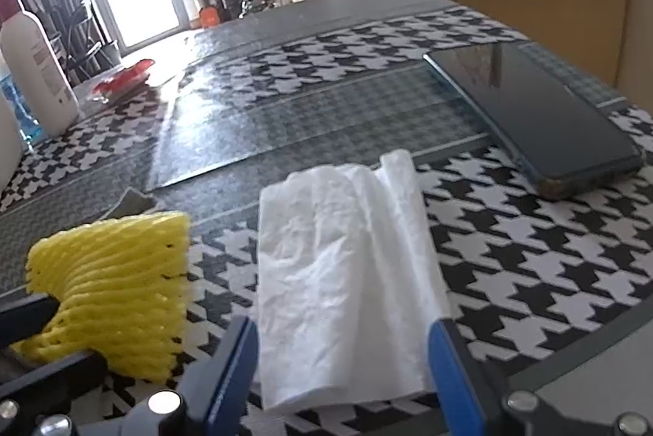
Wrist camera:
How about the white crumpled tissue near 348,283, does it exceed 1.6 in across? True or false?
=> true
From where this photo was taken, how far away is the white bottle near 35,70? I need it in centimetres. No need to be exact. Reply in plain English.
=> The white bottle near 35,70 is at a depth of 29 cm.
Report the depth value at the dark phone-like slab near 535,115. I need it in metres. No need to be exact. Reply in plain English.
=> The dark phone-like slab near 535,115 lies at roughly 0.20 m from the camera.
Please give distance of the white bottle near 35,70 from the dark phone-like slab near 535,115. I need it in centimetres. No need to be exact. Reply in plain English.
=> Taking depth into account, the white bottle near 35,70 and the dark phone-like slab near 535,115 are 45 cm apart.
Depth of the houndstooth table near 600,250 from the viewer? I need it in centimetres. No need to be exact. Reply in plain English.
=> Along the camera's viewing axis, the houndstooth table near 600,250 is 15 cm out.
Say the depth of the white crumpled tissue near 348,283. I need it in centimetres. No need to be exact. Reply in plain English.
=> The distance from the camera to the white crumpled tissue near 348,283 is 15 cm.
